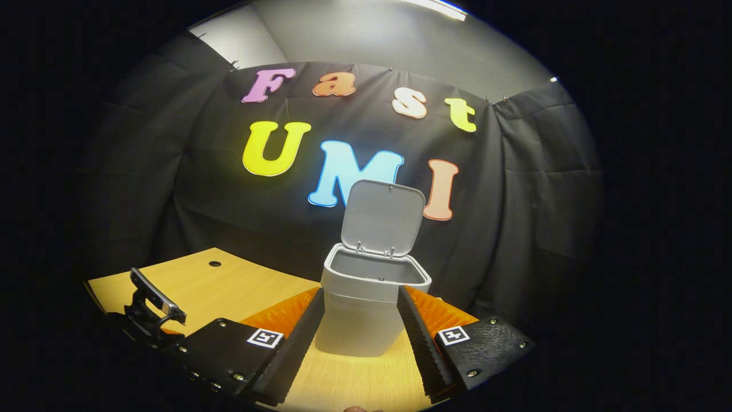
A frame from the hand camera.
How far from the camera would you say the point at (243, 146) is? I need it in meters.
roughly 0.642 meters
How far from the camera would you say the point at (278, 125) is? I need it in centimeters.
roughly 66.4 centimeters
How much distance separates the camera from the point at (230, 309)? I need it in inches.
roughly 12.5 inches
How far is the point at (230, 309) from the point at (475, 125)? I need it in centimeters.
roughly 133.2 centimeters
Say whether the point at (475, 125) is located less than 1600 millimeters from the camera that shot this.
yes
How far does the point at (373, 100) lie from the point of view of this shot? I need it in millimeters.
roughly 702 millimeters
